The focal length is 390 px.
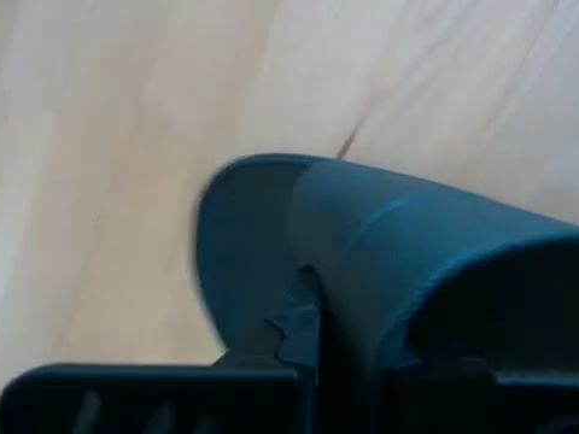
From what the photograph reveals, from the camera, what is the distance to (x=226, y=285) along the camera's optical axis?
0.555 ft

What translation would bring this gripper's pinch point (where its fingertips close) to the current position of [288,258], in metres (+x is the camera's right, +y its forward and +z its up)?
(-0.007, 0.043, 0.004)

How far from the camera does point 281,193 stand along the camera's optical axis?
157 millimetres

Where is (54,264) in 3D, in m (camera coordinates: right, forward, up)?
(-0.125, 0.202, -0.025)

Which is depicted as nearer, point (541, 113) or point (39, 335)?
point (541, 113)

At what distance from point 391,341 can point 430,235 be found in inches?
1.17

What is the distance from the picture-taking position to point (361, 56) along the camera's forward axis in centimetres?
15.0

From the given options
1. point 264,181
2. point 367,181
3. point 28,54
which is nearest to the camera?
point 367,181

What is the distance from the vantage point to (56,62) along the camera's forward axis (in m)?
0.196

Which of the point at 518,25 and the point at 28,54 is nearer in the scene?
the point at 518,25

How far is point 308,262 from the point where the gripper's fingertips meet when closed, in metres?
0.008

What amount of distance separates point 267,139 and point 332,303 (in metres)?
0.094

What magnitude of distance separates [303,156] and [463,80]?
6.4cm

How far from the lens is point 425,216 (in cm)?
9.5

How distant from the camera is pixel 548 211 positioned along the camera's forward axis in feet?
0.440

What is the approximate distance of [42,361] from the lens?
208 mm

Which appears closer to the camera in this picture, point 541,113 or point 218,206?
point 541,113

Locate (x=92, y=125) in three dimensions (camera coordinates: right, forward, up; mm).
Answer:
(-98, 191, 45)

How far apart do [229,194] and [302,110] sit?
0.046 metres

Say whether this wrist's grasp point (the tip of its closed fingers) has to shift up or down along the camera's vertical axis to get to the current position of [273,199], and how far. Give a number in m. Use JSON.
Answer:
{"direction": "up", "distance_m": 0.027}

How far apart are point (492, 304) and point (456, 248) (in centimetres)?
5.4

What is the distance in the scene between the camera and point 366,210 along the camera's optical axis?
0.107 metres

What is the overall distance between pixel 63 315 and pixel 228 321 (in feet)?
0.328

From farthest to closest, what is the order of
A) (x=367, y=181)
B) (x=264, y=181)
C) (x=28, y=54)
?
(x=28, y=54) > (x=264, y=181) > (x=367, y=181)

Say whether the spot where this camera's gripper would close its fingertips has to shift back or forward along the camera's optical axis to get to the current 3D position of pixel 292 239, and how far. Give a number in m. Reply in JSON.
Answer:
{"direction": "forward", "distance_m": 0.028}

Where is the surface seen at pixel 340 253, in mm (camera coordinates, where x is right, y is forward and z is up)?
(13, 99, -9)

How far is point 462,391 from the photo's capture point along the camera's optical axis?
1.56 inches
